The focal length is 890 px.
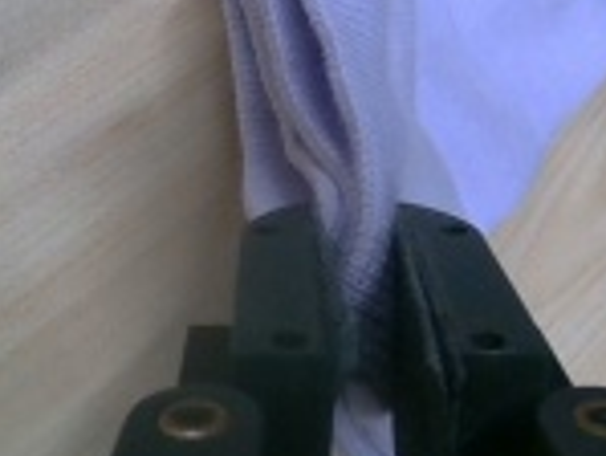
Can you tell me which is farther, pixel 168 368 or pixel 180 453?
pixel 168 368

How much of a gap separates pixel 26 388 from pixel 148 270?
29mm

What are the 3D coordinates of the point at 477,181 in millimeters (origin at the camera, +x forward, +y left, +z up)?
(185, -36, 10)

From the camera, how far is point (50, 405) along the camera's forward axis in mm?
141

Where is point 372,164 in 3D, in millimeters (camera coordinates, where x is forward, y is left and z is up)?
(108, -8, 8)

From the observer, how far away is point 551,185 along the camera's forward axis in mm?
211

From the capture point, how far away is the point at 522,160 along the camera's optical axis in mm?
193

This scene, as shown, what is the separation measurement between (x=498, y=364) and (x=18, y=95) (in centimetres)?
9.9

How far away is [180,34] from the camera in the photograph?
16.3 centimetres

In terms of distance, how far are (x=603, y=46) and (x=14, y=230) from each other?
13.8cm

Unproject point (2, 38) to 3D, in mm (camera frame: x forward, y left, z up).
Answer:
(145, 50, 32)

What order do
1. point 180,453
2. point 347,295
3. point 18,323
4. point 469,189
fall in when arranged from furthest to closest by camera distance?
point 469,189
point 18,323
point 347,295
point 180,453

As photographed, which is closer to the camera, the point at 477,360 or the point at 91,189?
the point at 477,360

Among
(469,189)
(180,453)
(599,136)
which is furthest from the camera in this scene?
(599,136)

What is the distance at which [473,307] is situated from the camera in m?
0.086

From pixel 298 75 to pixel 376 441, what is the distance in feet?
0.159

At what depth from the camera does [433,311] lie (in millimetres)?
87

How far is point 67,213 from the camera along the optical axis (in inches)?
5.79

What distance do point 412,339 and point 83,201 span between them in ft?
0.256

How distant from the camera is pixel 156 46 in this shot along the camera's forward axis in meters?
0.160

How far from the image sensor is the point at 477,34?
0.623 ft

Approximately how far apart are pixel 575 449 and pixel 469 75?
0.426 ft
